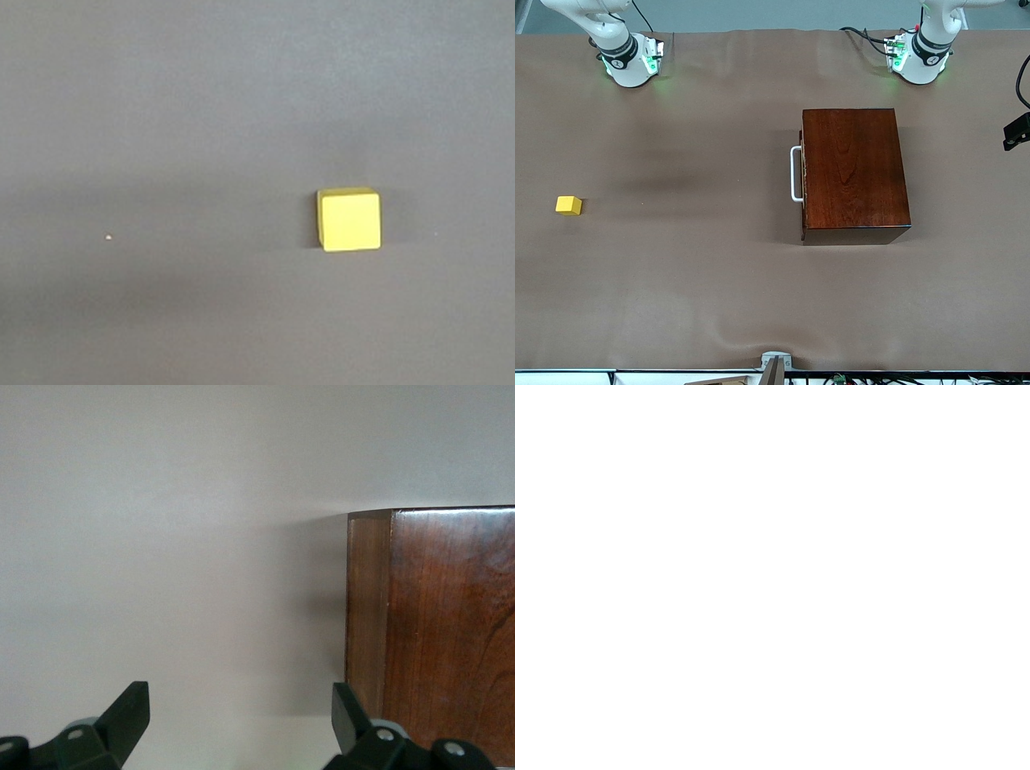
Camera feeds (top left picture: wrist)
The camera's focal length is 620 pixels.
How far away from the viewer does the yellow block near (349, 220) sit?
about 53.9 centimeters
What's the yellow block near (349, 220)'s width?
about 5.5 centimeters
